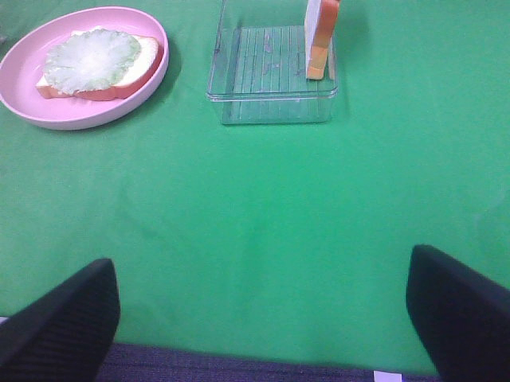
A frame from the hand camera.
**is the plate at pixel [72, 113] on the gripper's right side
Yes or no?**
No

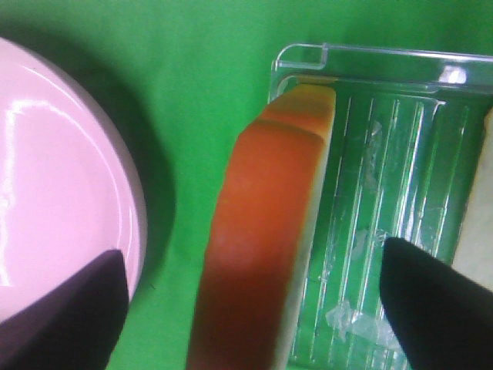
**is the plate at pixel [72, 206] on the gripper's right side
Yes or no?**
No

